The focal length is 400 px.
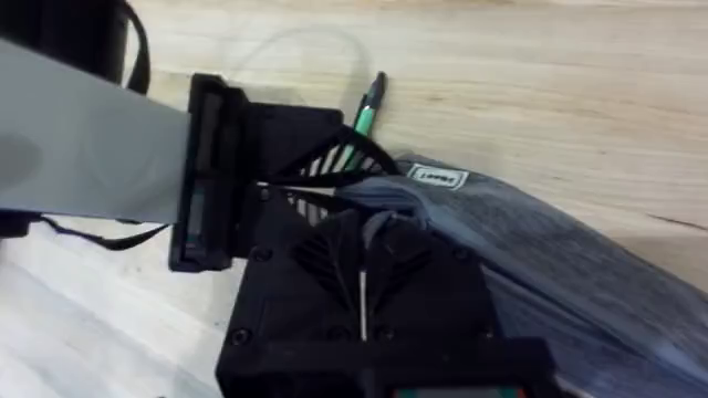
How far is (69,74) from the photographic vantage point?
14.7 centimetres

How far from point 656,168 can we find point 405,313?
21.7cm

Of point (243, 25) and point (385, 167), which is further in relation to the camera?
point (243, 25)

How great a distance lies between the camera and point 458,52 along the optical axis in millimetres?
316

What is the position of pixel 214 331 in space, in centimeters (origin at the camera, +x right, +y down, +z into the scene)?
(-12.9, 12.3, 36.0)

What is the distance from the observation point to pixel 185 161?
0.198 metres

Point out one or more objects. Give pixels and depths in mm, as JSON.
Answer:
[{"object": "bag", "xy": [553, 265], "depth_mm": 210}]

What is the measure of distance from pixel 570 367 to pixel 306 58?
31.7cm

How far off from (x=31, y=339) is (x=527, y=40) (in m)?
0.595

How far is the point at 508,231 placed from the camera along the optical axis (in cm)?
21.2

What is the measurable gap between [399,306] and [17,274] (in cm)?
57.9

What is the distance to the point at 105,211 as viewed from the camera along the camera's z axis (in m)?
0.164

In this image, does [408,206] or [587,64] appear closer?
[408,206]

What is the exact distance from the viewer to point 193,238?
19.4 cm

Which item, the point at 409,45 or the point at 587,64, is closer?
the point at 587,64

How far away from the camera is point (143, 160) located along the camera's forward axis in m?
0.177

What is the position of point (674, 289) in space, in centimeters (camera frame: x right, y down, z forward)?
(16.6, 5.1, 21.3)

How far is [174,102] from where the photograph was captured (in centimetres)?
44.3
